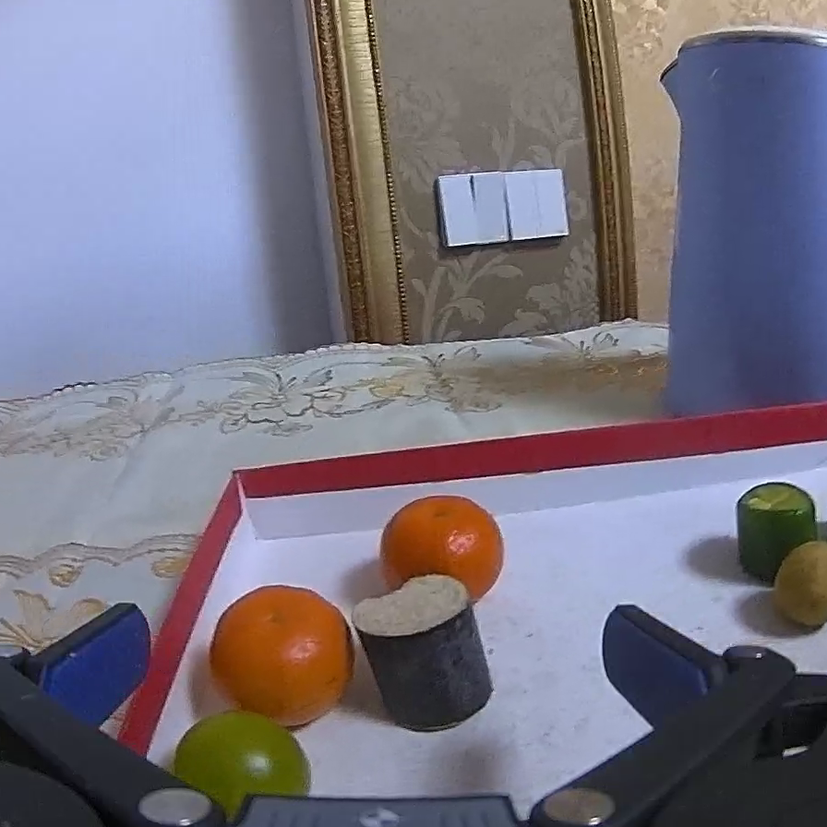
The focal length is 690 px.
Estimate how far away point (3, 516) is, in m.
0.36
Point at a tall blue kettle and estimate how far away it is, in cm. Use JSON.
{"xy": [790, 306], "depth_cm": 31.1}
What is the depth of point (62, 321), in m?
0.83
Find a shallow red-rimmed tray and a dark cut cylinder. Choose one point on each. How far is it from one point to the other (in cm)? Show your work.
Shallow red-rimmed tray: at (610, 514), depth ≈ 29.0 cm
Dark cut cylinder: at (421, 635), depth ≈ 18.4 cm
Difference in the image plane ≈ 9.3 cm
Depth difference = 29.0 - 18.4 = 10.6 cm
Distance = √(difference in the image plane² + depth difference²) = √(9.3² + 10.6²) = 14.1 cm
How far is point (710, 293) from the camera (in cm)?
34.8
